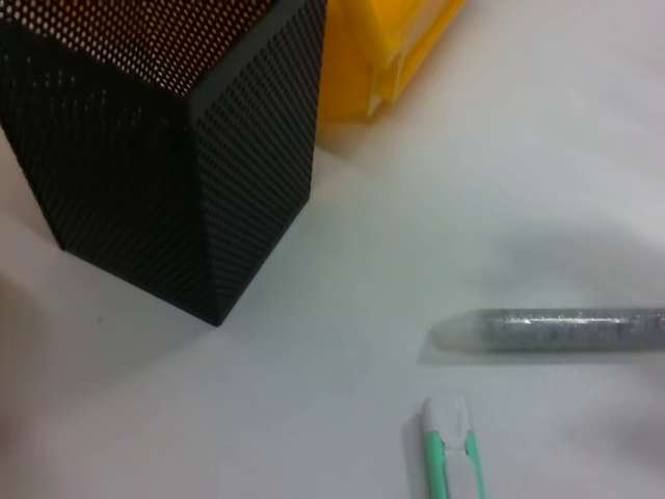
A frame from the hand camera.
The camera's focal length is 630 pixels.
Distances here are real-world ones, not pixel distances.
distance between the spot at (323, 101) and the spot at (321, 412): 0.126 metres
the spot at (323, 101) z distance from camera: 0.261 metres
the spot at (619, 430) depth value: 0.214 metres
